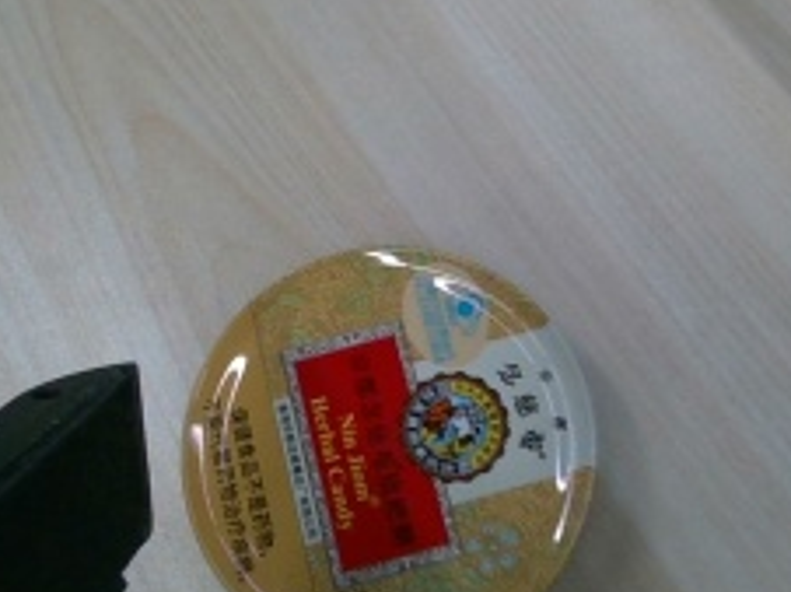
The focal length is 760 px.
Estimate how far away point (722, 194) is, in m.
0.16
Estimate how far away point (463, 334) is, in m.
0.13
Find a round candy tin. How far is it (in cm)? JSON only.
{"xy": [390, 453], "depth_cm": 12.5}
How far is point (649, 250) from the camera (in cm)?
15.7
